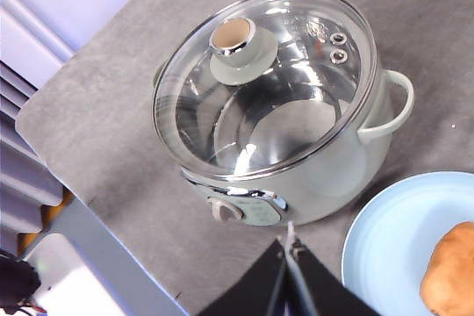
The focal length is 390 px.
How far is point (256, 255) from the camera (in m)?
0.460
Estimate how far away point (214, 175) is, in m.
0.368
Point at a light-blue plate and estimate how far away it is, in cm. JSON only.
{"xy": [395, 233], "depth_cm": 41.4}
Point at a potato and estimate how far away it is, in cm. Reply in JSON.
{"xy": [461, 279], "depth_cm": 32.8}
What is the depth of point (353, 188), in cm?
41.0
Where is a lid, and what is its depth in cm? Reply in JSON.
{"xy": [301, 64], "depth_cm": 48.8}
